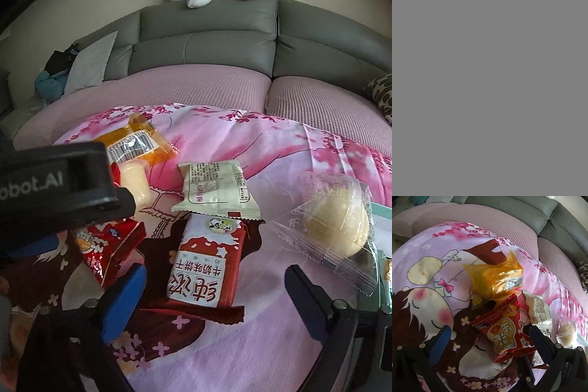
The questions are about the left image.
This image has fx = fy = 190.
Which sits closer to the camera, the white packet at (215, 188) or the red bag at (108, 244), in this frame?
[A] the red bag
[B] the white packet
[A] the red bag
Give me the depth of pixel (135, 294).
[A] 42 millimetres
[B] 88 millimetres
[B] 88 millimetres
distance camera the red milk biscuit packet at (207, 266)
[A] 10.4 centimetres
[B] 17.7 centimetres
[A] 10.4 centimetres
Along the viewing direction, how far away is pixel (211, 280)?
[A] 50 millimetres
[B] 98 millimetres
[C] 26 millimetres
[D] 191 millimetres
[B] 98 millimetres
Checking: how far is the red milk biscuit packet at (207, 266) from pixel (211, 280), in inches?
0.4 inches
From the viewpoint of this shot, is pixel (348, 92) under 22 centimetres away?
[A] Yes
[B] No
[B] No
